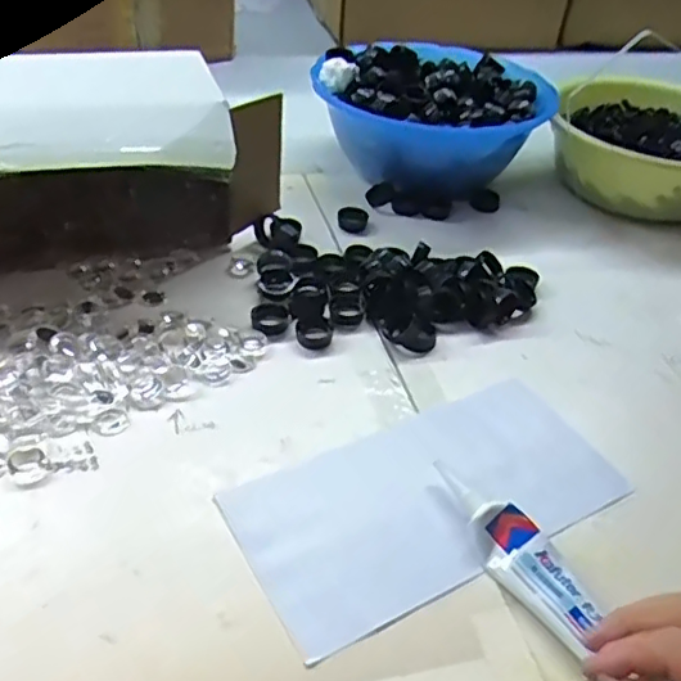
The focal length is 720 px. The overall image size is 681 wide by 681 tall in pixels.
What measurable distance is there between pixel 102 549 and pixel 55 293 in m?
0.239

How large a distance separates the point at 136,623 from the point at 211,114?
360 mm

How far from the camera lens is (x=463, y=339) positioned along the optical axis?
54.8 cm

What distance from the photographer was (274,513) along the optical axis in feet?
1.365

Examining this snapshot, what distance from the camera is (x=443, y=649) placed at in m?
0.366

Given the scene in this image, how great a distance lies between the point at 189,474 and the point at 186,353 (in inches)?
4.18

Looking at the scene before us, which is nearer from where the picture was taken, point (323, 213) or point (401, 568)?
point (401, 568)

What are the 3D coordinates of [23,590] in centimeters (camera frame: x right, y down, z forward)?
(-16.4, 12.9, 37.0)

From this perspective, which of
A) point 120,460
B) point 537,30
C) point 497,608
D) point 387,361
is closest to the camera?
point 497,608

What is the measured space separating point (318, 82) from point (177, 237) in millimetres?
219

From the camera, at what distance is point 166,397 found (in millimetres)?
482

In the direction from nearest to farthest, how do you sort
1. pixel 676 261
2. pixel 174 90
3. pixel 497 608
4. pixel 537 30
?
pixel 497 608 < pixel 174 90 < pixel 676 261 < pixel 537 30

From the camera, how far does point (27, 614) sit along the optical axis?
36.1 cm

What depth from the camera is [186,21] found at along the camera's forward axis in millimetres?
953

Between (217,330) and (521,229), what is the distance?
314mm

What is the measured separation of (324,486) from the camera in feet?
1.423

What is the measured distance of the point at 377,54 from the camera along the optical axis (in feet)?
2.460

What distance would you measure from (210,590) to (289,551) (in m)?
0.048

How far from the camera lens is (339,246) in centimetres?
63.9

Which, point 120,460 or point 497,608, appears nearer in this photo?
point 497,608

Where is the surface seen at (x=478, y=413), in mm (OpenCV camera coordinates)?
(93, 49, 481)

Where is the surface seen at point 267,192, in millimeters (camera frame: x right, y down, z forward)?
(-64, -131, 631)

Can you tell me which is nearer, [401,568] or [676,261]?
[401,568]
